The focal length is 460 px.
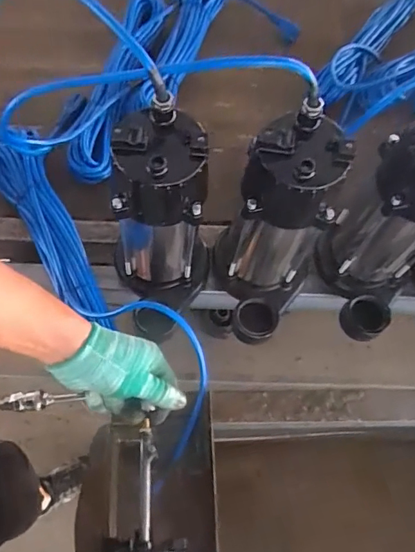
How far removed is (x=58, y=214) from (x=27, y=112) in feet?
0.748

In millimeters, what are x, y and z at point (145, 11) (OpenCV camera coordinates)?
(-101, -411, 784)

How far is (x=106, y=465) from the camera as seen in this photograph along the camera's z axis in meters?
0.516

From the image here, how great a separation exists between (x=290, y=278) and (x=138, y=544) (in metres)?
0.348

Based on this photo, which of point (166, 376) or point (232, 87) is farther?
point (232, 87)

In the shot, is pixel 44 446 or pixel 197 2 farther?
pixel 44 446

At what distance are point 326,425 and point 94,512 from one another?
30.4 cm

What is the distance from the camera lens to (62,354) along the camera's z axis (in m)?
0.424

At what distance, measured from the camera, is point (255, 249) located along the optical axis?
55.2 centimetres

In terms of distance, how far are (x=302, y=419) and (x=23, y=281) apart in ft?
1.195

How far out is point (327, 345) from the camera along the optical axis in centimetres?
139.6

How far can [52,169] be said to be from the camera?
2.363ft

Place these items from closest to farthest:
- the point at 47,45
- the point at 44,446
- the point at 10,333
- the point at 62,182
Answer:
the point at 10,333 → the point at 62,182 → the point at 47,45 → the point at 44,446

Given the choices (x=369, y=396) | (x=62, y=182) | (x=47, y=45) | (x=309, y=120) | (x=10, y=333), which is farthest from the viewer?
(x=47, y=45)

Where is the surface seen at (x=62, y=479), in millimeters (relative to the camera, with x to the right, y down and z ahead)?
(-372, 520, 1102)

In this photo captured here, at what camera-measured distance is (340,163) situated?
1.437ft

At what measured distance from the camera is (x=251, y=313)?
601 millimetres

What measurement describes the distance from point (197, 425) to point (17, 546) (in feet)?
3.023

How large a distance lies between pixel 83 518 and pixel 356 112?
0.690m

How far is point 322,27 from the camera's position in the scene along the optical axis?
3.002ft

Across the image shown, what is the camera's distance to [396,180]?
46.9cm

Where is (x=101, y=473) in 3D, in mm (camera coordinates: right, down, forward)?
(-124, 234, 511)

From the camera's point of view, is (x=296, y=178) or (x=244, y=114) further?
(x=244, y=114)
